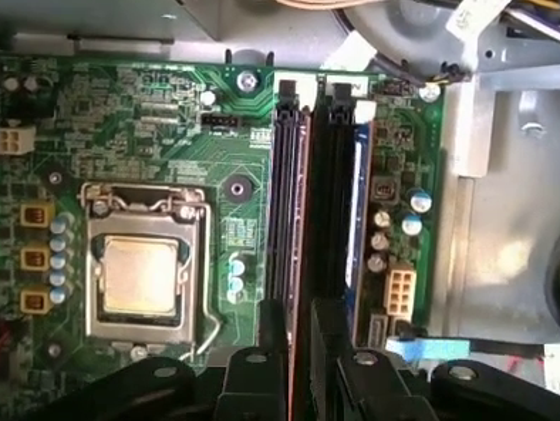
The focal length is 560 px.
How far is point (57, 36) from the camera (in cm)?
22.8
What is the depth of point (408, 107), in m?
0.223
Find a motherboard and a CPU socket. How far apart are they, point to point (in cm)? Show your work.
Motherboard: pixel (66, 219), depth: about 22.9 cm
CPU socket: pixel (148, 232), depth: about 22.7 cm
Offset across the image: about 3.5 cm
Depth offset = 22.9 - 22.7 = 0.2 cm
Straight-line distance = sqrt(offset across the image^2 + depth offset^2) = sqrt(3.5^2 + 0.2^2) = 3.5 cm
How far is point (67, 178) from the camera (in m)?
0.229
